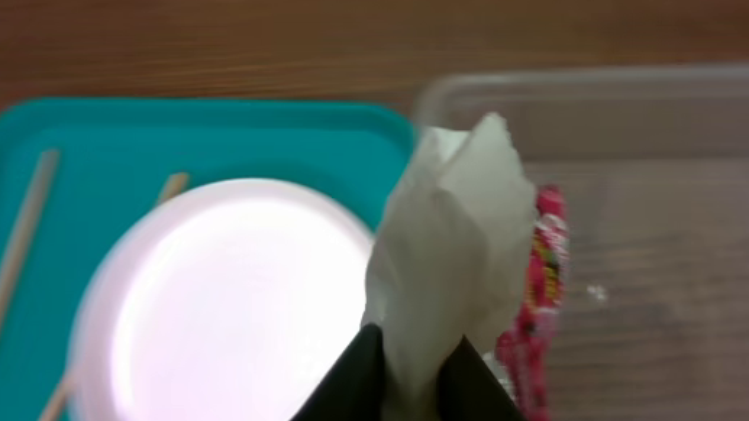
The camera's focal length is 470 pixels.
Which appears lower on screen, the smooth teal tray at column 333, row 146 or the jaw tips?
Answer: The jaw tips.
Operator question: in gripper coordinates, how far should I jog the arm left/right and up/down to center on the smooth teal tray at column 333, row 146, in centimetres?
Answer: Left by 5.0 cm / down by 3.6 cm.
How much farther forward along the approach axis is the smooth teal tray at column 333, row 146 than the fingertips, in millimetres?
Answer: About 212 mm.
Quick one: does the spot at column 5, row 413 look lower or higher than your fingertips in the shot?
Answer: Lower.
